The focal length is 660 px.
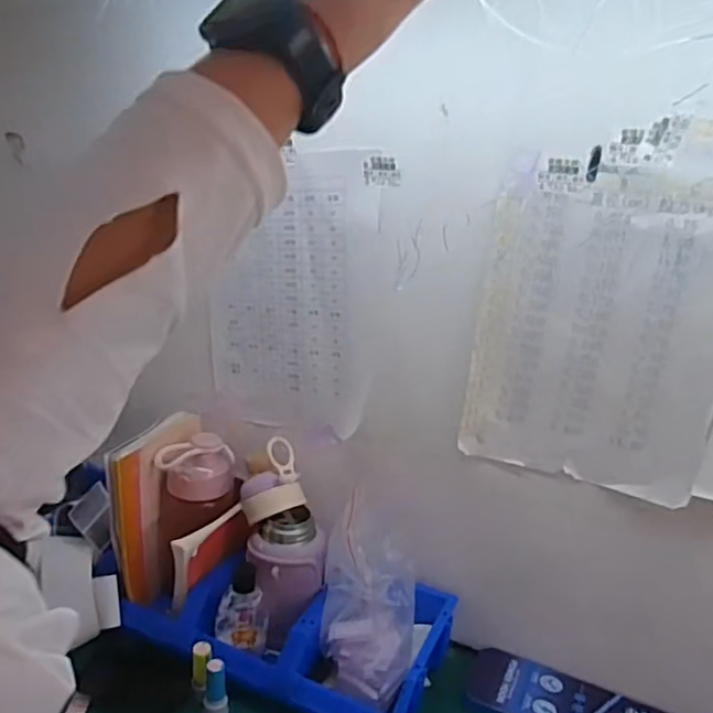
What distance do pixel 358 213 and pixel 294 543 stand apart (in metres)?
0.35

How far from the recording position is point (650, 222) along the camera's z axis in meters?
0.57

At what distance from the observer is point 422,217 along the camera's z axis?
64.8 centimetres

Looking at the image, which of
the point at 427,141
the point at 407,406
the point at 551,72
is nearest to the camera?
the point at 551,72

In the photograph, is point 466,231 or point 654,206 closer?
point 654,206

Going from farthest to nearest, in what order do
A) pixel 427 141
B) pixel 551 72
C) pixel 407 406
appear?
pixel 407 406 → pixel 427 141 → pixel 551 72

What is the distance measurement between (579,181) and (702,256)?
4.56 inches

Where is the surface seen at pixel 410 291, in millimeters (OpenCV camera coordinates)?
(53, -64, 676)

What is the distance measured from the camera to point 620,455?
0.61 meters

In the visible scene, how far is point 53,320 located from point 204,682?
20.63 inches

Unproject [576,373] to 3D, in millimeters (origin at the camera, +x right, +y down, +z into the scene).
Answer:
(199, 17, 610)

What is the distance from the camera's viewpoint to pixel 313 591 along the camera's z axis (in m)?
0.67

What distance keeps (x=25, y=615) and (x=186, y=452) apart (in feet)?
1.76

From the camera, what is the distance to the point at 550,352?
61.5 centimetres

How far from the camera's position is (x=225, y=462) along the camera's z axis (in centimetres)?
74.1

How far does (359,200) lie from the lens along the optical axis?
26.03 inches

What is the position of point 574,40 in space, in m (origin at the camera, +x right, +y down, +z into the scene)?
(0.169, -0.245, 0.549)

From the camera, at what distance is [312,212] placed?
680mm

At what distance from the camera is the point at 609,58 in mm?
545

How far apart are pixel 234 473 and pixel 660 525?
0.44 m

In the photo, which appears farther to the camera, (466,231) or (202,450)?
(202,450)

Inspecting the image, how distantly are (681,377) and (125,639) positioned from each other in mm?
595

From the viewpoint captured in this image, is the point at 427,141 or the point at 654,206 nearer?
the point at 654,206
